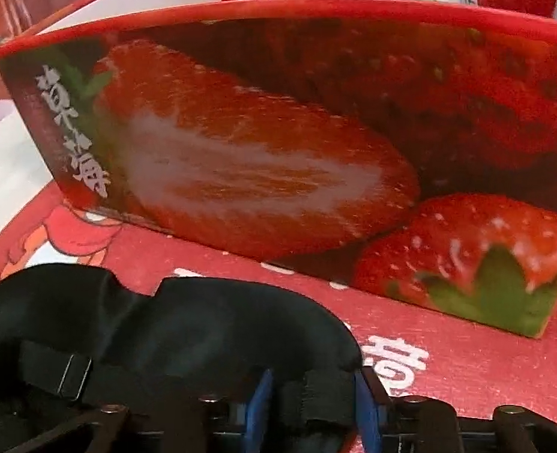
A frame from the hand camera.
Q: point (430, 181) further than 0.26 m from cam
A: no
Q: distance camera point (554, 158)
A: It's about 0.108 m away.
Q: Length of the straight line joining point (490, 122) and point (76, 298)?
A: approx 0.202 m
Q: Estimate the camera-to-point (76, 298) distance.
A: Somewhere near 0.213 m.
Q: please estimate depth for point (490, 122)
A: Maybe 0.112 m.
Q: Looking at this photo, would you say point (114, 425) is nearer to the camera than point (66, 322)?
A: yes
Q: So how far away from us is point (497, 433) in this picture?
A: Looks like 0.075 m.
